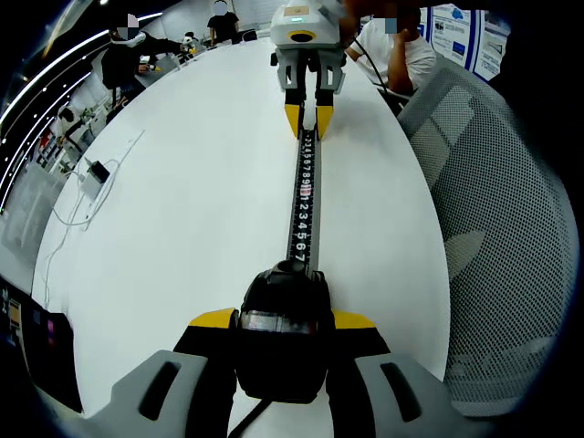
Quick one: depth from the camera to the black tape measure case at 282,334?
76 millimetres
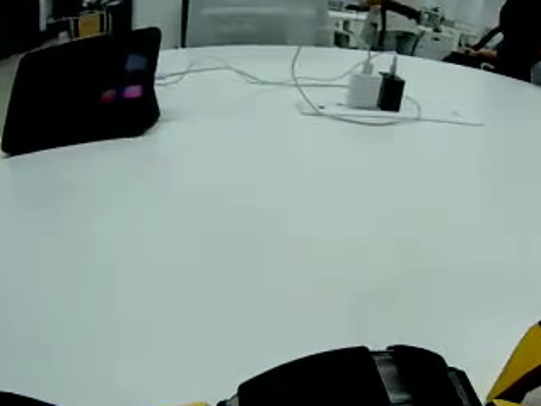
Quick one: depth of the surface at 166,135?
414 millimetres
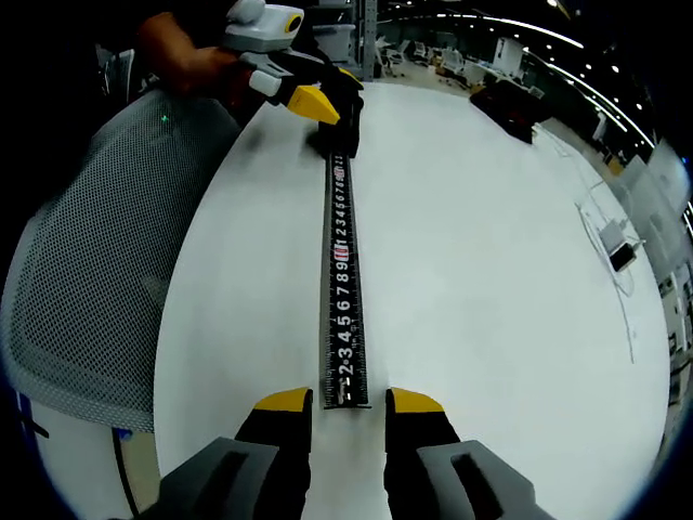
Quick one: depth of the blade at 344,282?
147 millimetres
